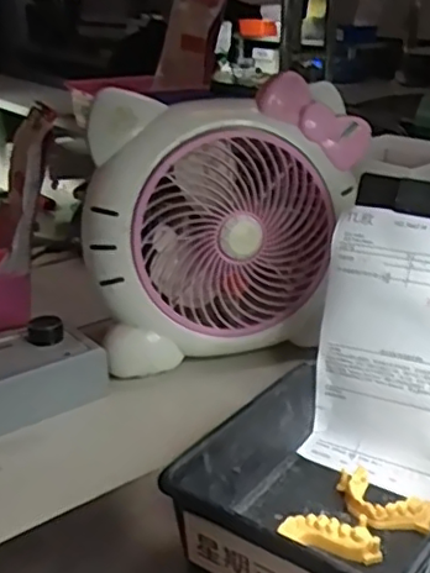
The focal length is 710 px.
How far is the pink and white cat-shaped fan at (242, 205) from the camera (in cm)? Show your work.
Endpoints: (124, 90), (124, 378)
Physical size ≈ 27.3 cm
Size in the image = 378 − 90 = 288 px
Distance = focal length × physical size / size in the image = 710 × 27.3 / 288 = 67.3 cm
